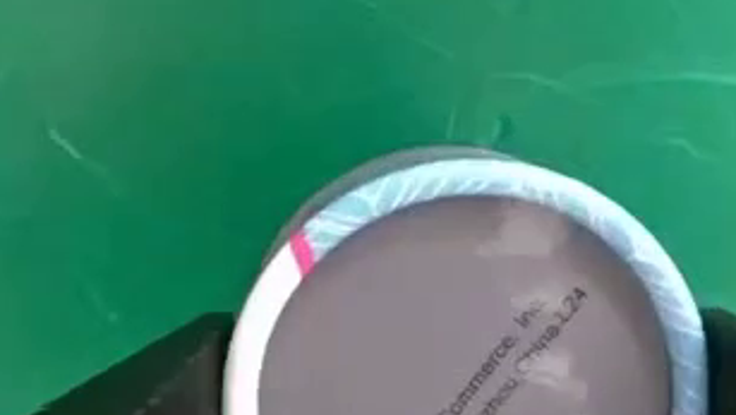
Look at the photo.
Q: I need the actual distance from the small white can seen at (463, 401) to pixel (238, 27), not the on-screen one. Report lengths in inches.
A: 2.8
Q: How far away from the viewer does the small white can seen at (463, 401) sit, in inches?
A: 3.8
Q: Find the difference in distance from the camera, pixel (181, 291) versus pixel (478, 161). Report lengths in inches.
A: 1.5
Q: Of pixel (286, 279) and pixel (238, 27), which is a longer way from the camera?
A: pixel (238, 27)
